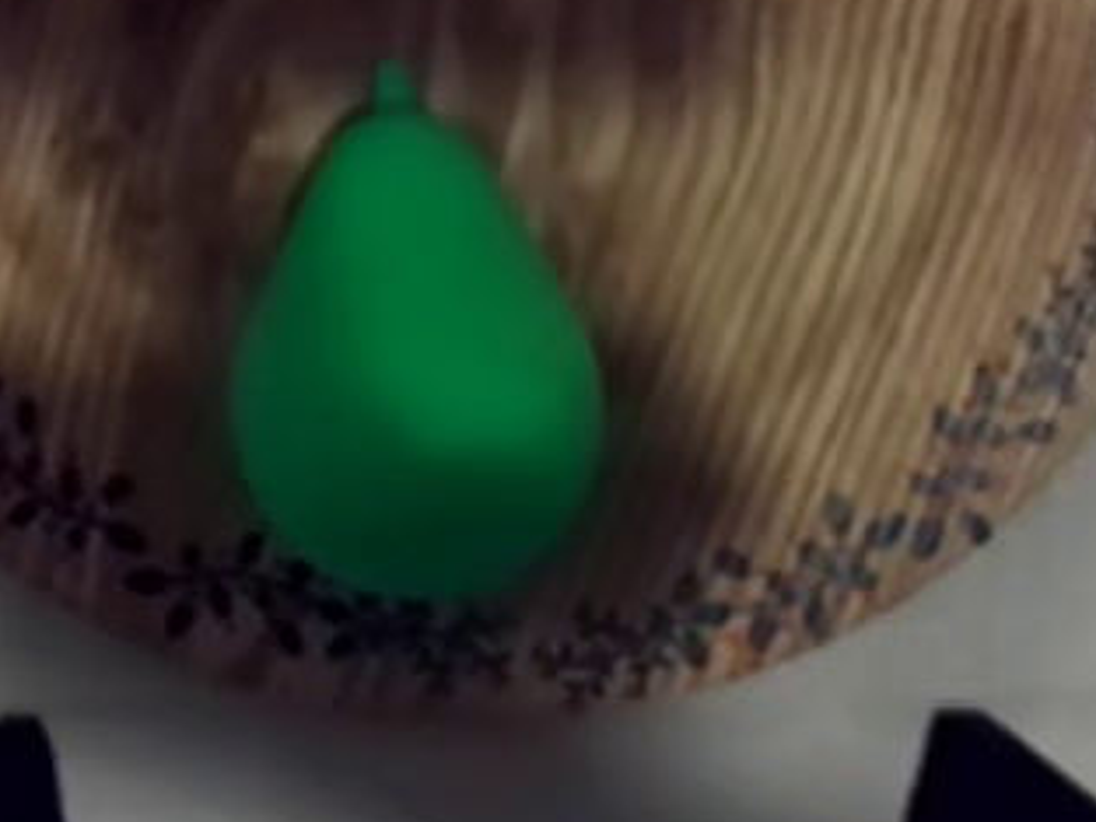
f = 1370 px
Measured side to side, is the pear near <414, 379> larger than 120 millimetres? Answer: no
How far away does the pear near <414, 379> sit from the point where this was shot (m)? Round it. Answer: 0.21 metres
